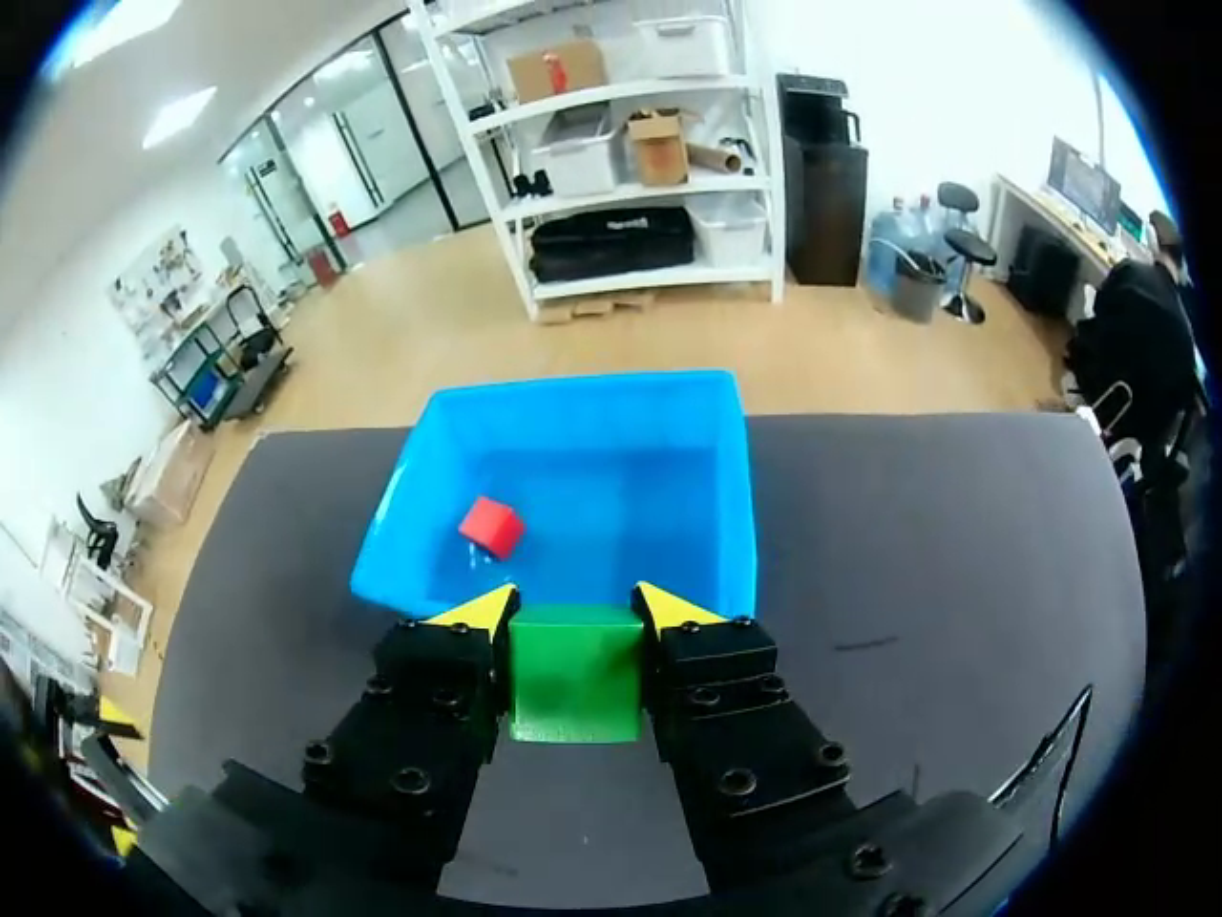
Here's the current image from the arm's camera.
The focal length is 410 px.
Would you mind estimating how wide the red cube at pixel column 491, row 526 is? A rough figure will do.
Somewhere near 4 centimetres.
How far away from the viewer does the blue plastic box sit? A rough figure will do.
Estimated at 28 centimetres.
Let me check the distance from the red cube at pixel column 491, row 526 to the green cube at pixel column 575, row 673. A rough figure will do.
They're about 19 centimetres apart.
